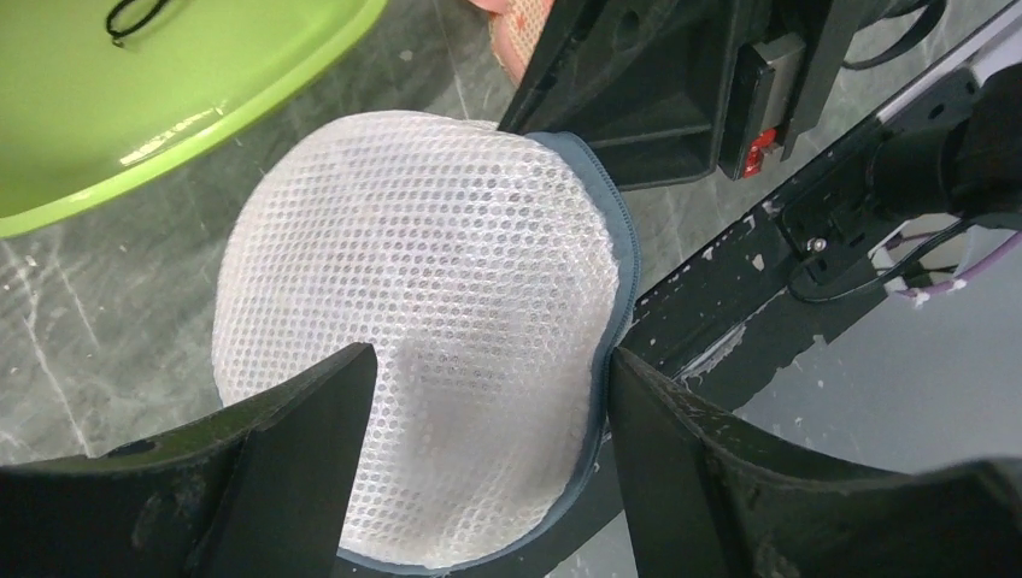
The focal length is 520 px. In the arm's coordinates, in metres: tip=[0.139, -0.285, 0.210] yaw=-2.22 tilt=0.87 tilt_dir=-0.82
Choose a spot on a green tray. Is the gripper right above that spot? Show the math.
Green tray: at (115, 111)
Where the gripper would land: (488, 353)
Offset right in the picture ≈ -0.190 m
Offset up in the picture ≈ 0.117 m
Picture right, in the arm's axes = (cos(yaw), sin(yaw)) = (cos(-2.22), sin(-2.22)) = (-0.605, -0.797)
Picture up, in the arm's axes = (-sin(yaw), cos(yaw)) = (0.797, -0.605)
Move = offset right * picture right + offset up * picture up = -0.190 * (-0.605, -0.797) + 0.117 * (0.797, -0.605) = (0.208, 0.081) m
New position = tip + move = (0.139, -0.285) + (0.208, 0.081) = (0.347, -0.204) m
Length of the move = sqrt(0.208^2 + 0.081^2) = 0.223 m
Lined up (within 0.02 m)? 0.223 >= 0.02, so no
